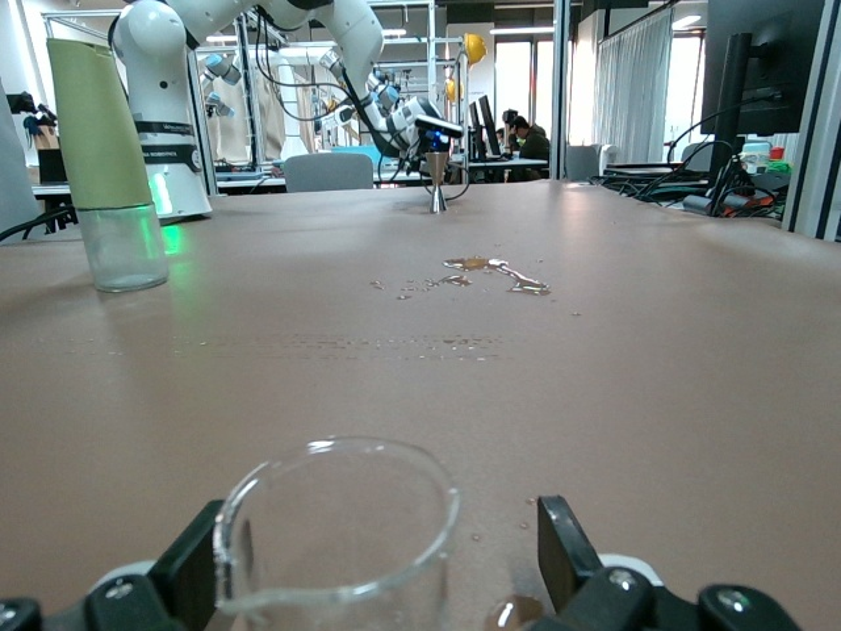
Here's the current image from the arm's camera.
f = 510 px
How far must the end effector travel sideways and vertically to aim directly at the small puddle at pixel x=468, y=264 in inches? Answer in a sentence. That's 2.6 inches to the right and 2.8 inches up.
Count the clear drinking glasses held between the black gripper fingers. One glass.
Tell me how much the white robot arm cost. Can't tell from the photo.
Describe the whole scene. A gripper holds a clear glass over a brownish table with spilled liquid on it. A white robot arm holding a metal, cone-shaped object stands across the table, near a pale green and clear container. Behind them is a workspace with monitors, metal frames, cables and a person in dark clothing.
